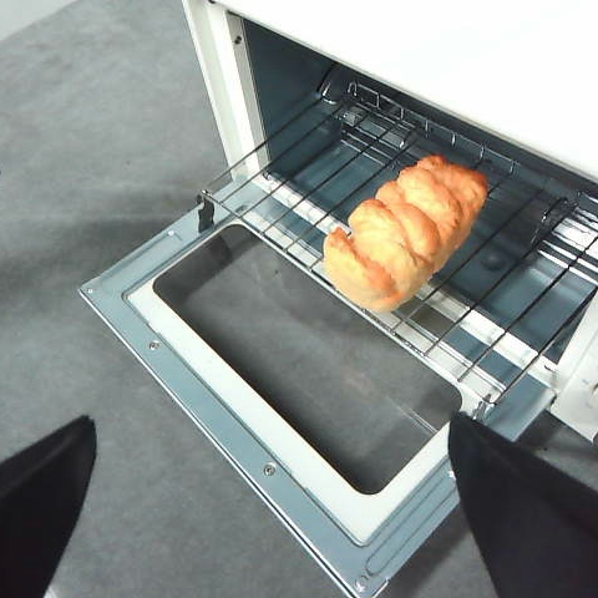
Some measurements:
**Question:** Going 40 cm along the direction the fingers point: short of the oven still? Yes or no?
**Answer:** no

**Question:** distance from camera to the bread?
**Answer:** 32.4 cm

**Question:** Is the bread on the gripper's line, within 5 cm? Yes or no?
**Answer:** no

